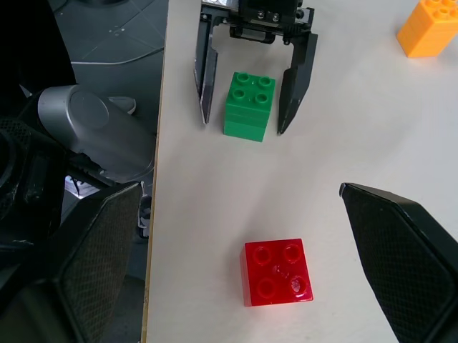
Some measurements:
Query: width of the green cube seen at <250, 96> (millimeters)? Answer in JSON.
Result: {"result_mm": 31}
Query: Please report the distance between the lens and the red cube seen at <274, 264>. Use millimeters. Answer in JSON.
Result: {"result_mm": 146}
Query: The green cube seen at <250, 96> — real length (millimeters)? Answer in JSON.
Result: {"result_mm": 45}
